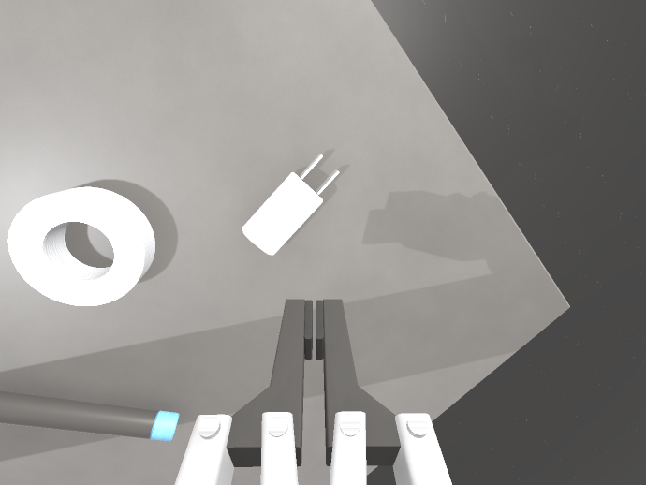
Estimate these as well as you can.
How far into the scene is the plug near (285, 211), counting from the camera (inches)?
Maybe 6.8 inches.
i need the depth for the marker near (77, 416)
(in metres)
About 0.191 metres from the camera.
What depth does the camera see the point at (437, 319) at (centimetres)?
I'd say 23.8 centimetres.
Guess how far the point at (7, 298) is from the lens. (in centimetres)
Around 17.7 centimetres.
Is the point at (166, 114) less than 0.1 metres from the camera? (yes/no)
no
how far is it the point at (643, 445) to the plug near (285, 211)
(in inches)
Just about 109.3 inches.
